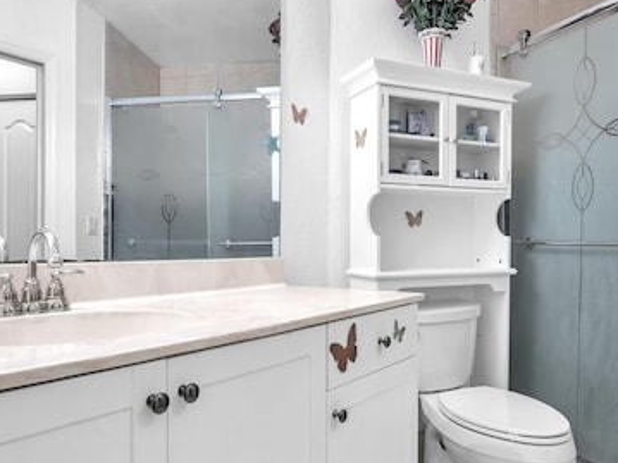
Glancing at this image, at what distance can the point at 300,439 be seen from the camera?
0.97m

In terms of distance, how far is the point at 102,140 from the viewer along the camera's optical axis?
1.35 m

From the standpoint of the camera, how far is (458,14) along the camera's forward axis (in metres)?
1.98

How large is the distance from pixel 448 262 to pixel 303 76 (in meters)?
0.95

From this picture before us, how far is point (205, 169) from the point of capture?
1.64m

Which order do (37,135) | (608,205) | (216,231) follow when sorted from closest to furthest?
(37,135) < (216,231) < (608,205)

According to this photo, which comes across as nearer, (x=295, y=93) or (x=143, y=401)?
(x=143, y=401)

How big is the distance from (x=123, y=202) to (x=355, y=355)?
0.77 metres

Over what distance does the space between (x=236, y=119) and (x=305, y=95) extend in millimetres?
314

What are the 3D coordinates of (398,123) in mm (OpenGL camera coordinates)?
(324, 392, -1872)

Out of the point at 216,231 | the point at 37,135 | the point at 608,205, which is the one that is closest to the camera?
the point at 37,135

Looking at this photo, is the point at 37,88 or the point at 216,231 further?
the point at 216,231

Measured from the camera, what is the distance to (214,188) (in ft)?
5.42

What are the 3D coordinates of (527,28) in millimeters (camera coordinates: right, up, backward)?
(1011, 937, -2419)

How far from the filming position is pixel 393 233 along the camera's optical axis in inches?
79.5

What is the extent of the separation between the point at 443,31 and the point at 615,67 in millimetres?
664

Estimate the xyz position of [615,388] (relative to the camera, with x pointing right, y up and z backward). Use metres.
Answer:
(1.16, -0.60, -1.91)

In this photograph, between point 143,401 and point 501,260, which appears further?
point 501,260

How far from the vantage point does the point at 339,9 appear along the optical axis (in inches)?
79.1

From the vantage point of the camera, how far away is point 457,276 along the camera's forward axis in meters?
1.91

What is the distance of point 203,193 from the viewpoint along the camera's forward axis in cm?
162

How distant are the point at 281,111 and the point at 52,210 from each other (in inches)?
33.7

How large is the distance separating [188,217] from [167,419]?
90cm
